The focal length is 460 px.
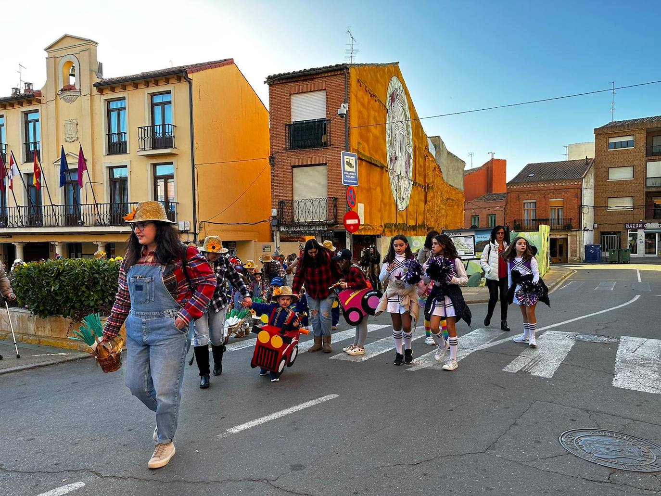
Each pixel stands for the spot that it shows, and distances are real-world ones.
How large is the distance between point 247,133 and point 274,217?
6.25 meters

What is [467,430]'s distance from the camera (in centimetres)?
404

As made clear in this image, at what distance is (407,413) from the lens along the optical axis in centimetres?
448

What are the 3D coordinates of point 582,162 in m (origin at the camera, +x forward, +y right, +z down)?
(47.56, 25.84, -8.77)

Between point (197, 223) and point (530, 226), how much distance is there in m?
36.7

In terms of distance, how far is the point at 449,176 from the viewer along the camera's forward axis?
39.5 m

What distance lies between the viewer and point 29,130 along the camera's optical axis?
76.6 feet

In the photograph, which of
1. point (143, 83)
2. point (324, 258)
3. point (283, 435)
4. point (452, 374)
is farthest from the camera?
point (143, 83)

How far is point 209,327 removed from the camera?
5.74 metres

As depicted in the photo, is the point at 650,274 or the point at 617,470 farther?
the point at 650,274

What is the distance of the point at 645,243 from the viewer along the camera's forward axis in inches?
1825

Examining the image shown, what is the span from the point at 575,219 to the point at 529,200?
178 inches

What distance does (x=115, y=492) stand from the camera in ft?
10.3

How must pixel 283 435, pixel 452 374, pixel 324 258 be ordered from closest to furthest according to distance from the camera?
pixel 283 435 < pixel 452 374 < pixel 324 258

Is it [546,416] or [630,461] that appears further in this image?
[546,416]

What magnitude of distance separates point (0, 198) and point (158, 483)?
26.8m

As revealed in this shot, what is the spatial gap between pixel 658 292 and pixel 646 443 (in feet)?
44.8

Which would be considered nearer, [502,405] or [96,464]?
[96,464]

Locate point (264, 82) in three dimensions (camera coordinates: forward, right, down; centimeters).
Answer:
(2033, -287, -722)

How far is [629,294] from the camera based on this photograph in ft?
48.1

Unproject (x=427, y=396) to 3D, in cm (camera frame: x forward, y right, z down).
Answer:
(493, 103, 158)

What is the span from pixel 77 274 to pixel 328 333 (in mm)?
4248

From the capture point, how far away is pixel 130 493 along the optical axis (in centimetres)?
312
